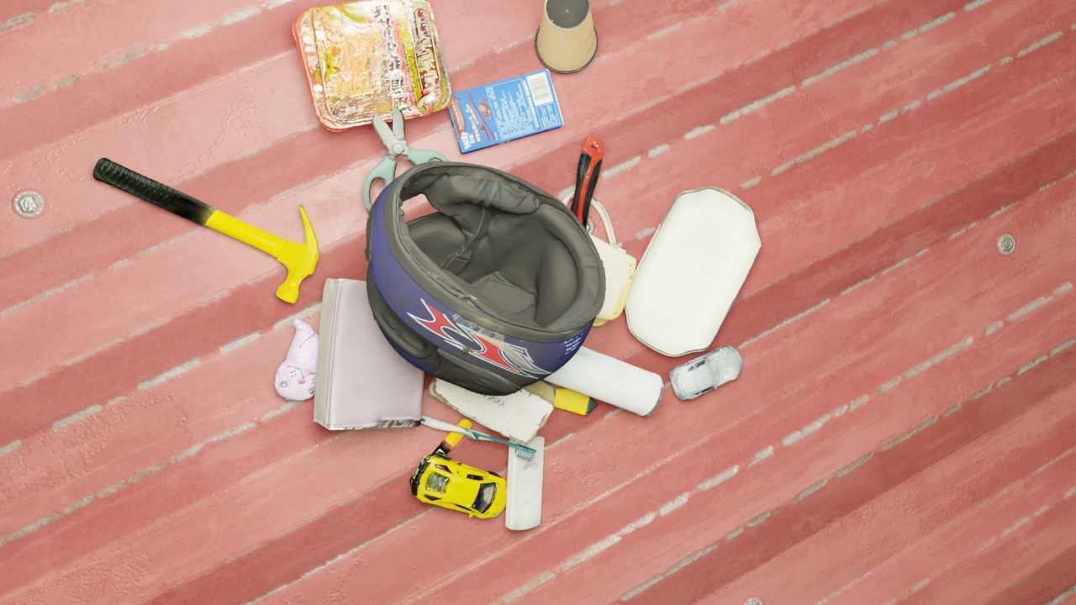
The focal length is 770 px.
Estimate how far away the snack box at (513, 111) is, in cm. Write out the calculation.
Edges: (452, 126), (557, 97)
Real size across the view: about 15.6 cm
Size in the image = sqrt((557 - 452)^2 + (126 - 97)^2) = 109 px
Depth = focal length * real size / size in the image = 770 * 15.6 / 109 = 110.2 cm
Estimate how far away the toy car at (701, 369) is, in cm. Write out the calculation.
Edges: (672, 388), (741, 358)
Real size across the view: about 11.6 cm
Size in the image = sqrt((741 - 672)^2 + (388 - 358)^2) = 75 px
Depth = focal length * real size / size in the image = 770 * 11.6 / 75 = 119.1 cm
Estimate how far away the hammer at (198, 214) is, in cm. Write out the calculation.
Edges: (100, 158), (299, 287)
Real size across the view: about 31.8 cm
Size in the image = sqrt((299 - 100)^2 + (287 - 158)^2) = 237 px
Depth = focal length * real size / size in the image = 770 * 31.8 / 237 = 103.3 cm
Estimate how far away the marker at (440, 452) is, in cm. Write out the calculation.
Edges: (471, 422), (412, 483)
Real size across the view: about 12.3 cm
Size in the image = sqrt((471 - 412)^2 + (483 - 422)^2) = 85 px
Depth = focal length * real size / size in the image = 770 * 12.3 / 85 = 111.4 cm
